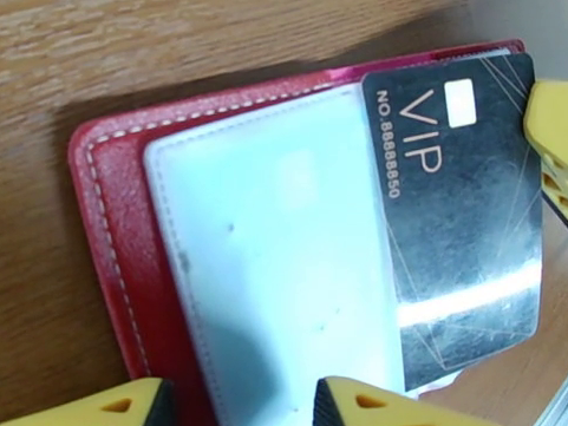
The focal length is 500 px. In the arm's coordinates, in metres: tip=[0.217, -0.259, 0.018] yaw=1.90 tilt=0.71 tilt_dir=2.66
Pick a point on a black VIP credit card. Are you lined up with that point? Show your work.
Black VIP credit card: at (462, 235)
Where the gripper would land if lowered straight down: (246, 378)
Gap right in the image ≈ 0.058 m
Gap up in the image ≈ 0.025 m
Image right, in the arm's axes = (cos(yaw), sin(yaw)) = (cos(1.90), sin(1.90)) = (-0.323, 0.946)
Image up, in the arm's axes = (-sin(yaw), cos(yaw)) = (-0.946, -0.323)
Move = gap right × image right + gap up × image up = 0.058 × (-0.323, 0.946) + 0.025 × (-0.946, -0.323) = (-0.042, 0.047) m
New position = tip + move = (0.217, -0.259) + (-0.042, 0.047) = (0.175, -0.212) m
Length of the move = √((-0.042)² + 0.047²) = 0.063 m
Lined up (within 0.02 m)? 0.063 ≥ 0.02, so no
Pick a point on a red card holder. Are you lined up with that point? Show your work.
Red card holder: at (108, 211)
Where the gripper would land if lowered straight down: (246, 378)
Gap right in the image ≈ -0.027 m
Gap up in the image ≈ 0.037 m
Image right, in the arm's axes = (cos(yaw), sin(yaw)) = (cos(1.90), sin(1.90)) = (-0.323, 0.946)
Image up, in the arm's axes = (-sin(yaw), cos(yaw)) = (-0.946, -0.323)
Move = gap right × image right + gap up × image up = -0.027 × (-0.323, 0.946) + 0.037 × (-0.946, -0.323) = (-0.026, -0.037) m
New position = tip + move = (0.217, -0.259) + (-0.026, -0.037) = (0.191, -0.296) m
Length of the move = √((-0.026)² + (-0.037)²) = 0.045 m
Lined up (within 0.02 m)? 0.045 ≥ 0.02, so no
